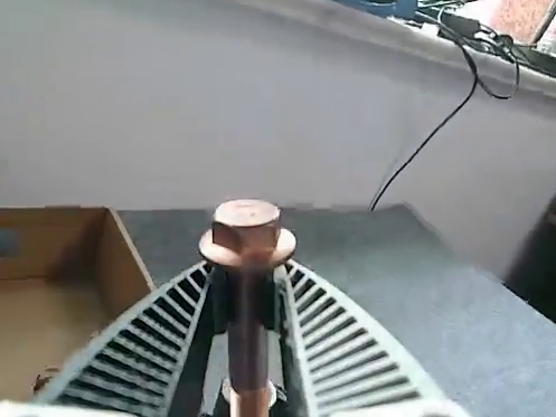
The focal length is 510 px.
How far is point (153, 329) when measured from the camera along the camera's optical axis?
0.097 metres

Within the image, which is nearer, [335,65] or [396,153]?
[335,65]

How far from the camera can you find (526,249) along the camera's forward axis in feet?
3.748

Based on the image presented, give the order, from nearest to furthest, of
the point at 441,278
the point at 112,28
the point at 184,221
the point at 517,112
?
1. the point at 112,28
2. the point at 184,221
3. the point at 441,278
4. the point at 517,112

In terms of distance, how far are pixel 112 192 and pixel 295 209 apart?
0.252m

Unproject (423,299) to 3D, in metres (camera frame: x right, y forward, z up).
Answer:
(0.166, 0.598, -0.103)

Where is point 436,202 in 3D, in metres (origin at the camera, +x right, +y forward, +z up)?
(0.258, 0.845, 0.010)

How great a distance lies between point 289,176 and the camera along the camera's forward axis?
0.621 metres

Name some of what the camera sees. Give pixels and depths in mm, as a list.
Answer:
- copper bolt (246, 295): 114 mm

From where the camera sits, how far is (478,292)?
26.34 inches

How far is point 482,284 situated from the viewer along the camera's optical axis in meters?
0.697

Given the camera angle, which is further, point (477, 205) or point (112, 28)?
point (477, 205)

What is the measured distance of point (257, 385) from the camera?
128mm

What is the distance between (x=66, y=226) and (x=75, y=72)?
13.7cm

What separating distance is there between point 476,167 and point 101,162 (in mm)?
612

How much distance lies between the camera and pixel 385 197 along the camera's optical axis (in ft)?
2.459

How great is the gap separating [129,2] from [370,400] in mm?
407

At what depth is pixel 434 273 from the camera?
0.669 meters
